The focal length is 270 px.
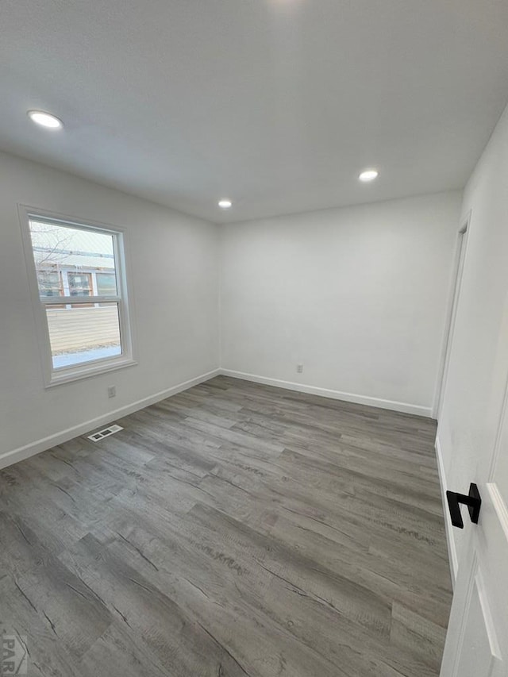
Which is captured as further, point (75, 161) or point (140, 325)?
point (140, 325)

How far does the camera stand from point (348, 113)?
5.21 ft

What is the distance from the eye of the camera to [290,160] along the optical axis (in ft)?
7.16

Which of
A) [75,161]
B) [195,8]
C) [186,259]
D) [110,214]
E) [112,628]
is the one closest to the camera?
[195,8]

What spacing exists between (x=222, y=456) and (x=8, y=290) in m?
2.28

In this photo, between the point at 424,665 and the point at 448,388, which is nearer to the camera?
the point at 424,665

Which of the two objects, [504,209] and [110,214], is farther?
[110,214]

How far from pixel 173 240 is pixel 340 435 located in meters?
3.18

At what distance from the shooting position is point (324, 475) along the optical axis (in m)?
2.22

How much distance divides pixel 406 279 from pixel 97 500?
3660 millimetres

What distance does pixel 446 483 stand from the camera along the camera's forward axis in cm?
195

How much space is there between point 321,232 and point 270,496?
312 centimetres

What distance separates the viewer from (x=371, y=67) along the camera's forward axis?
4.12 ft

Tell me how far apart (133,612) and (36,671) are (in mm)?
358

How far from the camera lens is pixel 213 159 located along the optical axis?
7.06 ft

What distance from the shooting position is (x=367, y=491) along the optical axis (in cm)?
205

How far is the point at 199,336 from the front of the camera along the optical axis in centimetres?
427

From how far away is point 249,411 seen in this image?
3359mm

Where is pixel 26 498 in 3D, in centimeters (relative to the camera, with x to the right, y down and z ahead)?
(-164, 115, 193)

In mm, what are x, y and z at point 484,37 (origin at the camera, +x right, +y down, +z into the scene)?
(948, -1237, 1098)

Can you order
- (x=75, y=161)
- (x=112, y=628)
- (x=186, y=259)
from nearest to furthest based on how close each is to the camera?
1. (x=112, y=628)
2. (x=75, y=161)
3. (x=186, y=259)

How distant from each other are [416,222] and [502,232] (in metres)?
1.97

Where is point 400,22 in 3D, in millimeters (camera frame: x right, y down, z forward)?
(572, -1235, 1043)
